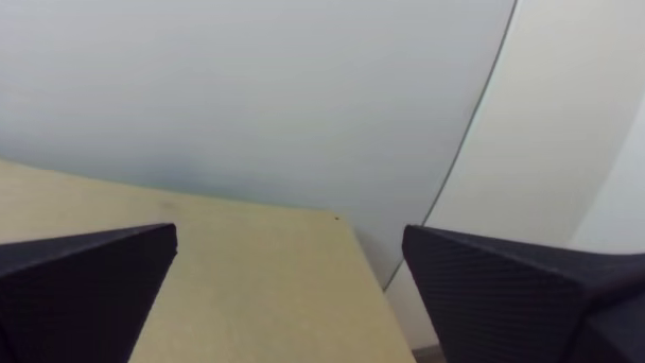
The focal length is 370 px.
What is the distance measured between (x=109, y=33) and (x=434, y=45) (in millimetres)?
568

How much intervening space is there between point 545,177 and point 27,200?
1282 millimetres

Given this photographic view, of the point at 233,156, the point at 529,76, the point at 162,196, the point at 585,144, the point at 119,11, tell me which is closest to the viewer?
the point at 119,11

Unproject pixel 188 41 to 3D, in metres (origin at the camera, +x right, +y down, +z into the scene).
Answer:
(-0.204, -0.211, 0.500)

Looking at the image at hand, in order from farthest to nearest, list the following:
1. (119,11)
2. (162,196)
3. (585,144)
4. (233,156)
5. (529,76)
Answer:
(585,144) → (529,76) → (233,156) → (162,196) → (119,11)

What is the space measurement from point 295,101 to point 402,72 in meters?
0.209

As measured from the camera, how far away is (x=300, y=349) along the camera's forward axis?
0.399 m

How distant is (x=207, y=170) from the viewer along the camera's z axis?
0.630m

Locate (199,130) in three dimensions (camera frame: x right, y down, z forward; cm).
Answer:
(-20.6, -8.5, 58.5)

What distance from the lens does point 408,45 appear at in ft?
2.029

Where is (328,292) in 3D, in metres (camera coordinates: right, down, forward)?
(0.010, 0.156, 0.497)

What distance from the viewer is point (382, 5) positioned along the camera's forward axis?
562mm

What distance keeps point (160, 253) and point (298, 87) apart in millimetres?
537

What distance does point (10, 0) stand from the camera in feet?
1.155

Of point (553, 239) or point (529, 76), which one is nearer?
point (529, 76)

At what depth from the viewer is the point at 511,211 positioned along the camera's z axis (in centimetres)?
101.8

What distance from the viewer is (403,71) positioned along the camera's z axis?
0.644 m

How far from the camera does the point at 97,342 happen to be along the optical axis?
6.2cm

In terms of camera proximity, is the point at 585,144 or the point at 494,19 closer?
the point at 494,19

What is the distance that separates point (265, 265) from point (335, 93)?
318 millimetres

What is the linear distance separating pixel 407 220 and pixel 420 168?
0.487 ft

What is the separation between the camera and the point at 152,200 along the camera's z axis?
0.534 metres

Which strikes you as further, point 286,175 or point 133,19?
point 286,175
